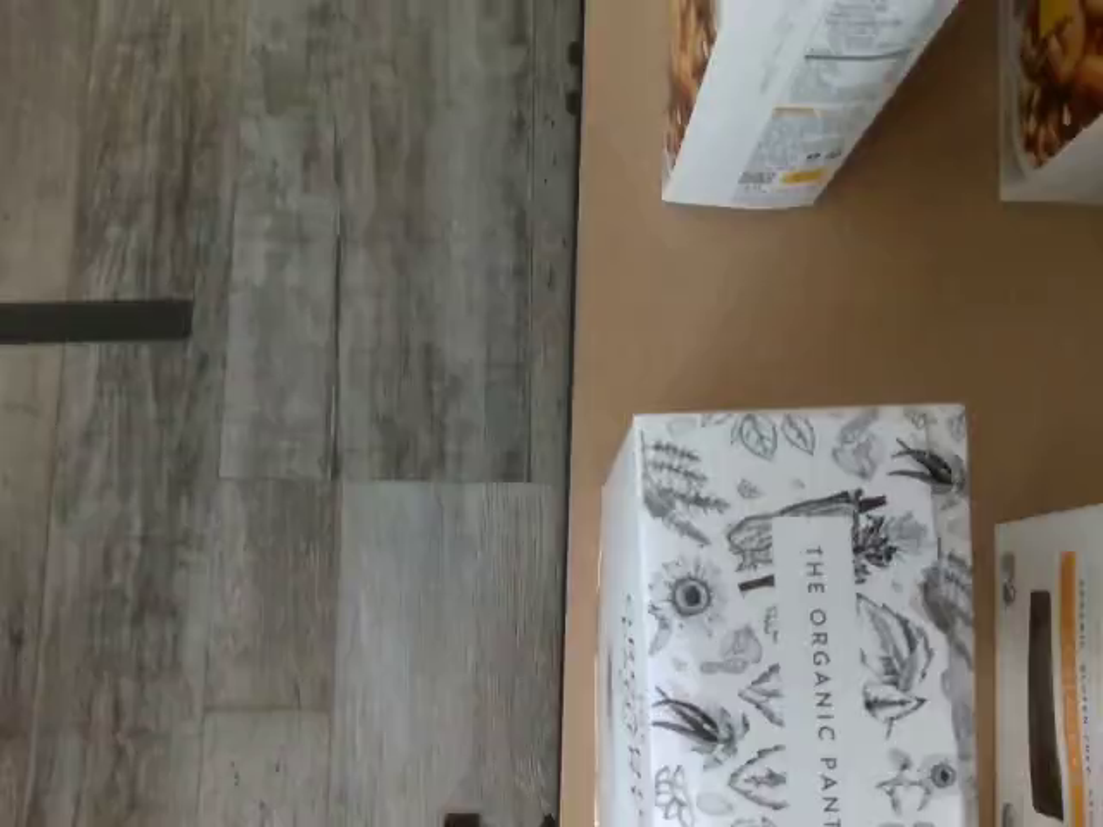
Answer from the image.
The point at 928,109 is 0 mm above the work surface.
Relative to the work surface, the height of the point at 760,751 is 186 mm.
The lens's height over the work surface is 379 mm.
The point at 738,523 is 183 mm above the work surface.
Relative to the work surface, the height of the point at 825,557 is 185 mm.
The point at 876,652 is 187 mm above the work surface.
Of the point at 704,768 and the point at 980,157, the point at 980,157 is lower.
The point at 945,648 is 186 mm above the work surface.
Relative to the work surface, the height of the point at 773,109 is 88 mm.
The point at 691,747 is 184 mm above the work surface.
